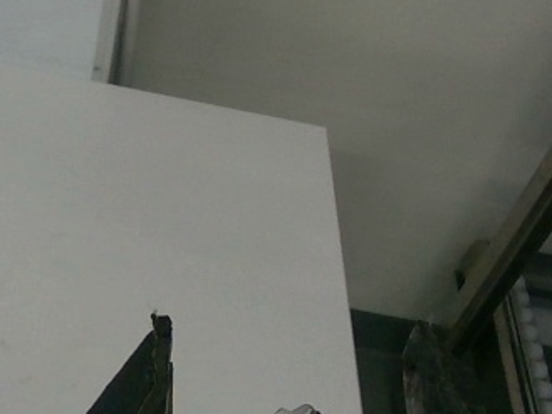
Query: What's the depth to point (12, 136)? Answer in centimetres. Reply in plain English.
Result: From the viewpoint of this photo, point (12, 136) is 60.9 centimetres away.
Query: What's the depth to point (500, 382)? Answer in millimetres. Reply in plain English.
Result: Measured from the camera, point (500, 382) is 1126 millimetres away.
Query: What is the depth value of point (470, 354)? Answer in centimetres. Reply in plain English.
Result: Point (470, 354) sits 123.0 centimetres from the camera.
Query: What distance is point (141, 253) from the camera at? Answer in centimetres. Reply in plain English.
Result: Seen from the camera, point (141, 253) lies at a depth of 54.1 centimetres.
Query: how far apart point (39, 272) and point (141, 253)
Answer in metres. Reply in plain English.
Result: As the crow flies, point (39, 272) to point (141, 253) is 0.083 metres.
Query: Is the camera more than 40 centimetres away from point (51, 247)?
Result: Yes
